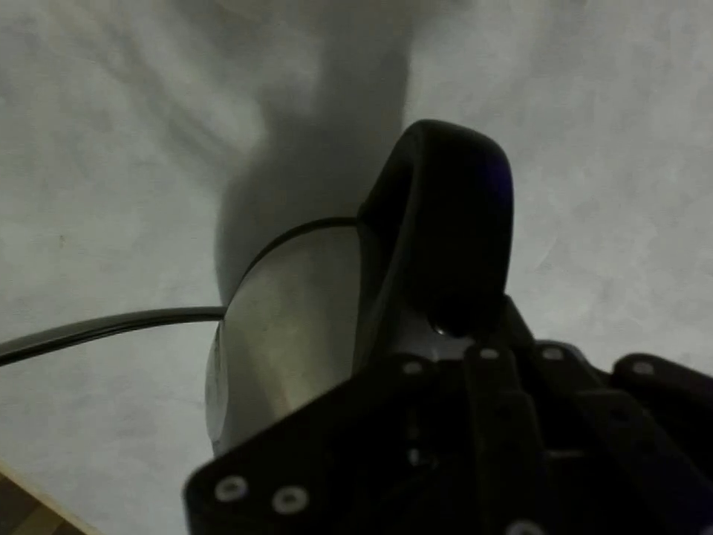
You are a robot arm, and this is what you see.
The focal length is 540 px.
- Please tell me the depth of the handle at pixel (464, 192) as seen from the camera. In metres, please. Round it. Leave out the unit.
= 0.18
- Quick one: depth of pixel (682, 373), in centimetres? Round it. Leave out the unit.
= 11
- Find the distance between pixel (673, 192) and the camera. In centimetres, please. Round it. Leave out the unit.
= 40
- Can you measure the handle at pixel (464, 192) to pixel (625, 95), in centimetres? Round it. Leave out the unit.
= 28
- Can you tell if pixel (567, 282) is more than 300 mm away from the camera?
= Yes
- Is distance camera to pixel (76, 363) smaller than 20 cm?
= No
